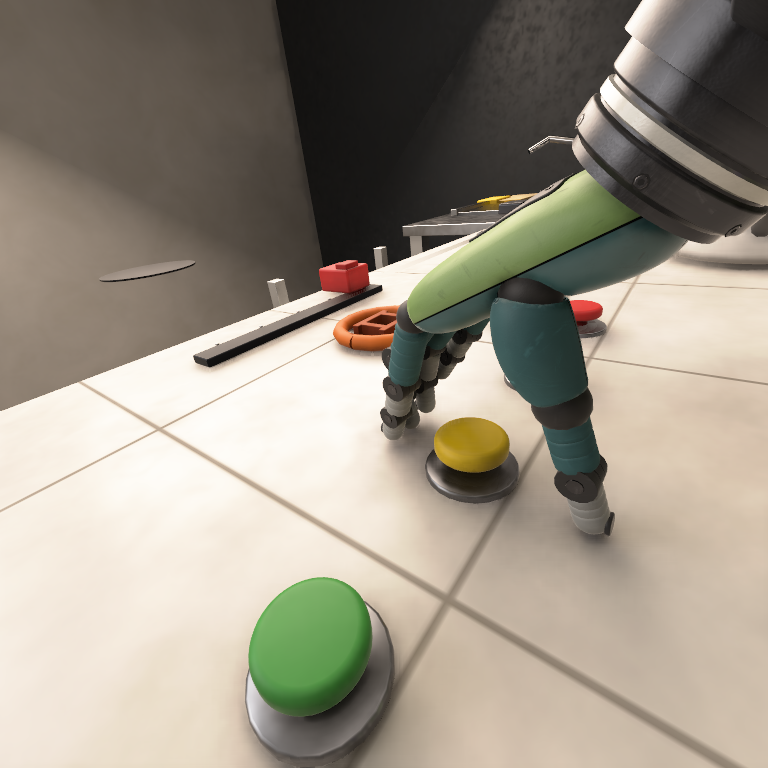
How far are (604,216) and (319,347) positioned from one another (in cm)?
32.9

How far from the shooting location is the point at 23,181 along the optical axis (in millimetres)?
2077

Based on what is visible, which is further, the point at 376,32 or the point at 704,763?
the point at 376,32

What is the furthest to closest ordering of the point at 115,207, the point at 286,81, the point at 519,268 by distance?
the point at 286,81, the point at 115,207, the point at 519,268

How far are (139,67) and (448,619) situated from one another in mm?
3428

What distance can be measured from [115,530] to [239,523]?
0.227ft

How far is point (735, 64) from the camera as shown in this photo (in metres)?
0.077

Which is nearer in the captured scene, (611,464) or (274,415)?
(611,464)

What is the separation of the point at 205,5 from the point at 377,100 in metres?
1.306

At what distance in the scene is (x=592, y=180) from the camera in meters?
0.113

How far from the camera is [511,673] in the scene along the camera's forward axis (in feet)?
0.415

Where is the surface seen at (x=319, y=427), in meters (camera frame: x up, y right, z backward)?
(-0.031, -0.046, -0.271)

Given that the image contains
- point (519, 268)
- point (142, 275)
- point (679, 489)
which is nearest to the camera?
point (519, 268)

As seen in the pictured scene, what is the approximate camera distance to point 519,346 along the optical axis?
5.22 inches

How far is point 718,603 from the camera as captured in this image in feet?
0.454

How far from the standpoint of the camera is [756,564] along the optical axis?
15.0 cm

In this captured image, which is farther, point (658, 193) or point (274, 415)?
point (274, 415)

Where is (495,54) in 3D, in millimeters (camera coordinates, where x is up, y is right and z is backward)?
(1921, 650, -2209)

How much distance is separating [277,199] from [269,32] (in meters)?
1.198

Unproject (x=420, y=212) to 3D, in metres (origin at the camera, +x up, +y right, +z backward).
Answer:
(1.321, 0.281, -2.917)

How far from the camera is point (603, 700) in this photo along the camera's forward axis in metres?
0.117

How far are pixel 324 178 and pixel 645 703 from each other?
376.8 cm

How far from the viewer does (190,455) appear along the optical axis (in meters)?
0.258
